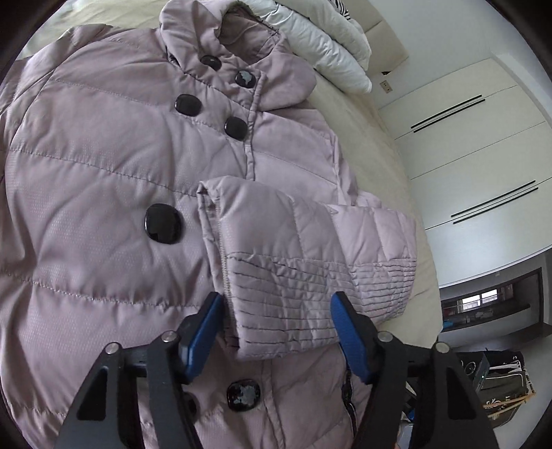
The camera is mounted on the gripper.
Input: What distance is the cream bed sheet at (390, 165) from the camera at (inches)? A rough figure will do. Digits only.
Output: 28
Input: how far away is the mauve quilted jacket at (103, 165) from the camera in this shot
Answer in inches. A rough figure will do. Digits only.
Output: 4
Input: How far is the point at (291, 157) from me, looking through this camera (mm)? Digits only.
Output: 220
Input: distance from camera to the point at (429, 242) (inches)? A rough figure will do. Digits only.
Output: 60
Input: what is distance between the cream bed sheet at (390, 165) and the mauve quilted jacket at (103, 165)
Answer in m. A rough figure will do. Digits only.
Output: 0.87
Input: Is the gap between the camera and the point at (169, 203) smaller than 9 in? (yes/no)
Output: yes
